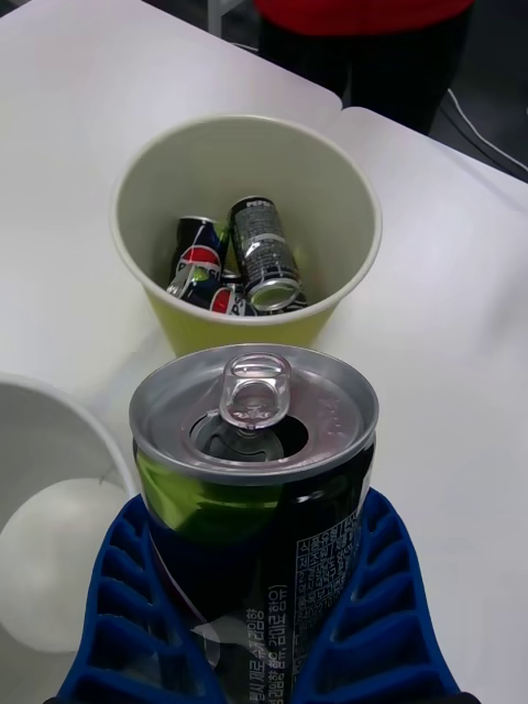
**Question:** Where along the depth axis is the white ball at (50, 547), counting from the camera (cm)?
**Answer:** 41.8 centimeters.

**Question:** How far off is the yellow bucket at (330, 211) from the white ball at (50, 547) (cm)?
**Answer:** 42.0 centimeters.

